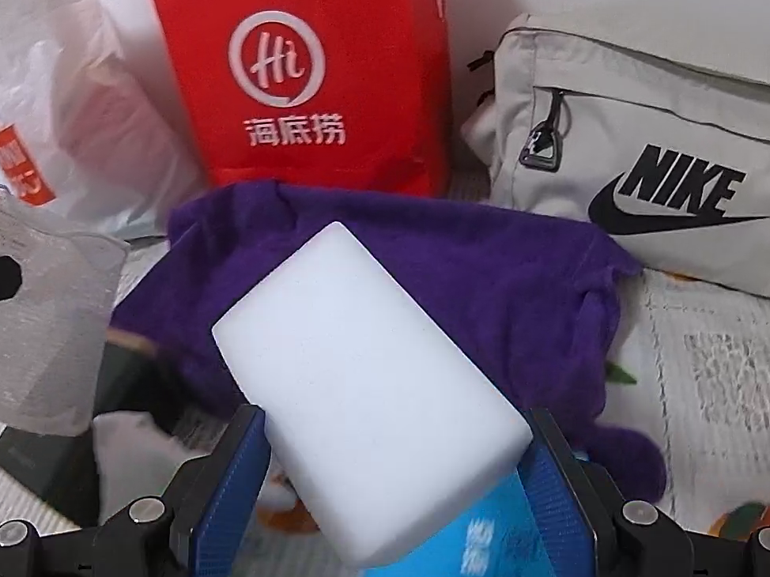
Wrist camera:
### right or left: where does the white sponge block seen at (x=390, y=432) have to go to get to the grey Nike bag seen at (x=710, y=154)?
right

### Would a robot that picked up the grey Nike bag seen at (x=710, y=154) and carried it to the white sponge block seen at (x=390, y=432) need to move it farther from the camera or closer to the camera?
closer

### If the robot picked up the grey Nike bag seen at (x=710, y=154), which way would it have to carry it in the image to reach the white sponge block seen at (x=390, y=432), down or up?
down

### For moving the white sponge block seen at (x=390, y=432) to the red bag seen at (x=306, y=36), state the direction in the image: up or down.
up

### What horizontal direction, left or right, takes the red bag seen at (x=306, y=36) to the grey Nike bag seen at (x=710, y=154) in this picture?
right

